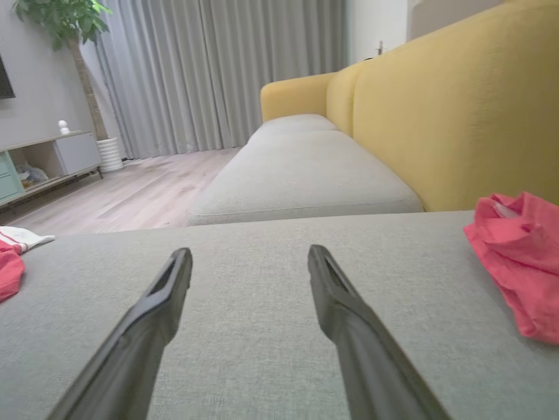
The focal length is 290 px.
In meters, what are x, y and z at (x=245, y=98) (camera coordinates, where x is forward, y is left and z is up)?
(3.678, 0.434, 1.380)

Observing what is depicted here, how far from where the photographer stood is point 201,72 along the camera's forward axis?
357.9 cm

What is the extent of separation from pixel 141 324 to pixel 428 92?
0.783 m

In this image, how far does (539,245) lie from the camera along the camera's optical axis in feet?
0.868

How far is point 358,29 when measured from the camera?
9.347 ft

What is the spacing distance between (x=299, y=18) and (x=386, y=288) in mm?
3796

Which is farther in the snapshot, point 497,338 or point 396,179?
point 396,179

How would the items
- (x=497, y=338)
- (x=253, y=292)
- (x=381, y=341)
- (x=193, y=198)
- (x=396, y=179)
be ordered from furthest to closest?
1. (x=193, y=198)
2. (x=396, y=179)
3. (x=253, y=292)
4. (x=497, y=338)
5. (x=381, y=341)

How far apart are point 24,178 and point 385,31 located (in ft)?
9.522

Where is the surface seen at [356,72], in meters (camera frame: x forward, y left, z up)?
(1.592, -0.389, 0.706)

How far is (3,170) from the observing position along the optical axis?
1837 millimetres

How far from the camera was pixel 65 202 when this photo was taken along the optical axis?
2.213m

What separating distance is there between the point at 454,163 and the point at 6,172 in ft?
8.662

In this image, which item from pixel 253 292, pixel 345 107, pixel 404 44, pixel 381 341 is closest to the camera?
pixel 381 341

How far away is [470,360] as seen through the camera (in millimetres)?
213

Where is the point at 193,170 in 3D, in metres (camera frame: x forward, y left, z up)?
(2.795, 0.847, 0.393)

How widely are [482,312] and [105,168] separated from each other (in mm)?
3679

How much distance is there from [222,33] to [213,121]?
3.227 feet

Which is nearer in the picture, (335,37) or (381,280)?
(381,280)

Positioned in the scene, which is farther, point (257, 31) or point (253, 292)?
point (257, 31)

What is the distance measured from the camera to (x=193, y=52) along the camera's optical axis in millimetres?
3501

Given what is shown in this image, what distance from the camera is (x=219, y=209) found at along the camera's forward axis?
26.65 inches

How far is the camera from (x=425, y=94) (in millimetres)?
709
